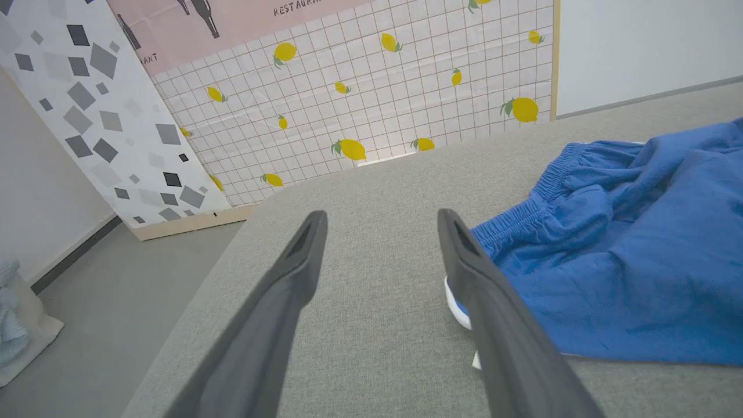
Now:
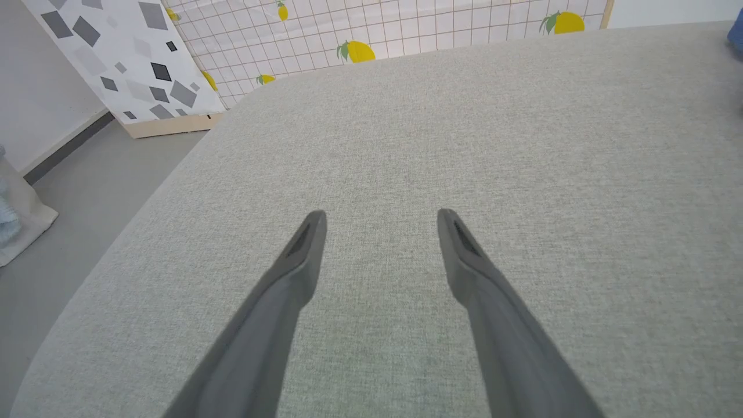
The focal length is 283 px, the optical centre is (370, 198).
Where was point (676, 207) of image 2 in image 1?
hidden
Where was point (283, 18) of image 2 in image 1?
[283, 127]
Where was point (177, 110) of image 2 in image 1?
[185, 211]
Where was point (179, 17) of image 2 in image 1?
[191, 133]
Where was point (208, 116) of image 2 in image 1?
[214, 214]
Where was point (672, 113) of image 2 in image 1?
hidden
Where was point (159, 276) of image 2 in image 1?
hidden
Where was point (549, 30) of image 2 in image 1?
[508, 113]
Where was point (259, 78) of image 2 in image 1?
[262, 176]
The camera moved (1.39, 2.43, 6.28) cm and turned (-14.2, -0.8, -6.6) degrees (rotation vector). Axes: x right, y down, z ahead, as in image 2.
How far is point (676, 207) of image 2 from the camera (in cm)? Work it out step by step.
In image 1: hidden, so can't triangulate
Depth ≈ 14.9 cm
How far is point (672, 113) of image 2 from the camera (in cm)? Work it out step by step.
In image 1: hidden, so can't triangulate
Depth ≈ 19.6 cm
